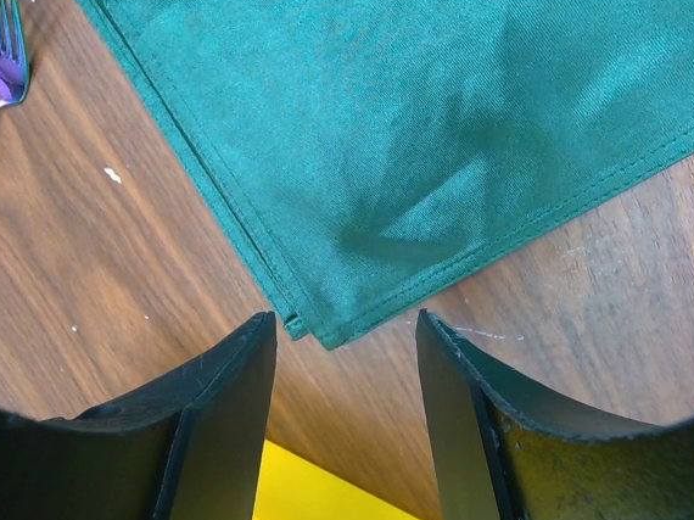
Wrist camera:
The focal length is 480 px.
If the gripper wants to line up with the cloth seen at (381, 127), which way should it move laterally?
right
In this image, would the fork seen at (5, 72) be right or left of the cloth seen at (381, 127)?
left
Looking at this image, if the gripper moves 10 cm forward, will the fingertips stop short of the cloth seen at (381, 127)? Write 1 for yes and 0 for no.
0
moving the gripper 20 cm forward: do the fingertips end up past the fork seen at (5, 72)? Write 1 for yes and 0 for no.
1
